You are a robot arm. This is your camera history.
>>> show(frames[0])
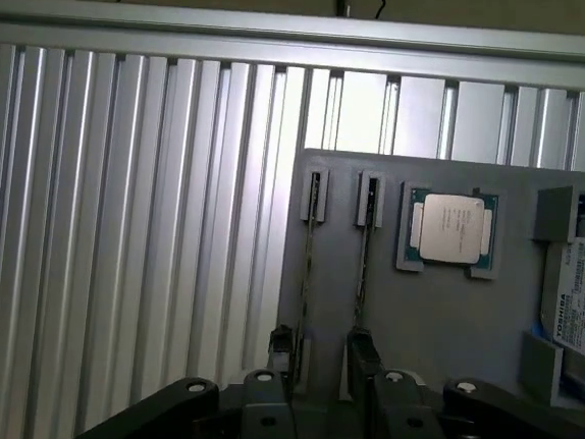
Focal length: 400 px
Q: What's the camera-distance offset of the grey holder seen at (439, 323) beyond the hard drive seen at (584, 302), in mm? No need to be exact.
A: 52mm
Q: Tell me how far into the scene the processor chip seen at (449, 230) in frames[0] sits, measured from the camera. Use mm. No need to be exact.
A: 252mm
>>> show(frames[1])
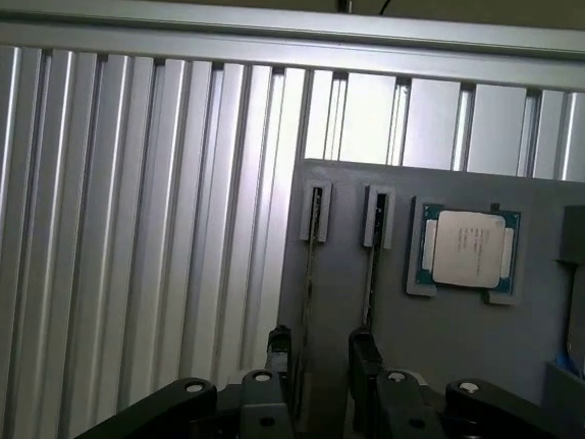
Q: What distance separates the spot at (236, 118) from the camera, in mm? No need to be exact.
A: 256mm
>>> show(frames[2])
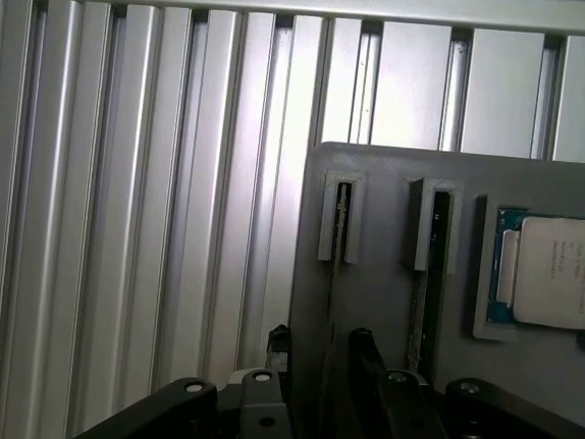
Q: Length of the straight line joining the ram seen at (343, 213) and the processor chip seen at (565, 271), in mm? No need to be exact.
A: 87mm
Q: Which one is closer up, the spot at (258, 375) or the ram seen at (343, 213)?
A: the spot at (258, 375)
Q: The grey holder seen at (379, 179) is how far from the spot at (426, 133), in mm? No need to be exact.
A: 30mm
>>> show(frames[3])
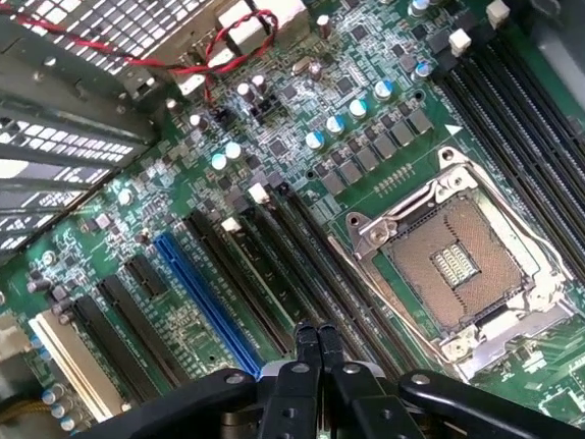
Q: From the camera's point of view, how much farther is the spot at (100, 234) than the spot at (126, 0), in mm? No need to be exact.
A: 80mm
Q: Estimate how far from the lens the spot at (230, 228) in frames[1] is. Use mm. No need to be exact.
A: 257mm
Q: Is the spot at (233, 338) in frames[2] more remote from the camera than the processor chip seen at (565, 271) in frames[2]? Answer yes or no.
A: yes
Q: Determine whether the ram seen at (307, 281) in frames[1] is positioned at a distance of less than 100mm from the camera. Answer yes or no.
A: no
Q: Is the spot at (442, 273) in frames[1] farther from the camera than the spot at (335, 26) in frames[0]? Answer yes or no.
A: no
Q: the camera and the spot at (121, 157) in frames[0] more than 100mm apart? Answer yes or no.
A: yes
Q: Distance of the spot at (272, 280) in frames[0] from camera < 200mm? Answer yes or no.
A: no
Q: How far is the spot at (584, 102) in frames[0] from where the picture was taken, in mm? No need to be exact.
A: 267mm
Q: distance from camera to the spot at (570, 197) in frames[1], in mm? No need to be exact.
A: 235mm
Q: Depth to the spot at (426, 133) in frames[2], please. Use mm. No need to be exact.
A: 176mm
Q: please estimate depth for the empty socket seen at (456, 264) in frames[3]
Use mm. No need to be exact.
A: 202mm
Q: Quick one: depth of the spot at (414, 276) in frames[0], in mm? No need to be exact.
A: 265mm
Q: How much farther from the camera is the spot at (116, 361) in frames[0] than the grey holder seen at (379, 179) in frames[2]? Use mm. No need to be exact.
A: 111mm
